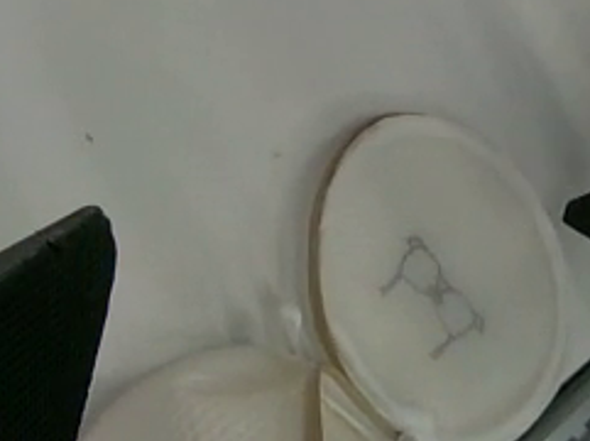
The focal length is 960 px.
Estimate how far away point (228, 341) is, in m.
0.389
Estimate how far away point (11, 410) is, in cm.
10.9
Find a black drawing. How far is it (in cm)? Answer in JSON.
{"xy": [419, 270], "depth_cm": 45.2}
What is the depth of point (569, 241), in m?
0.516
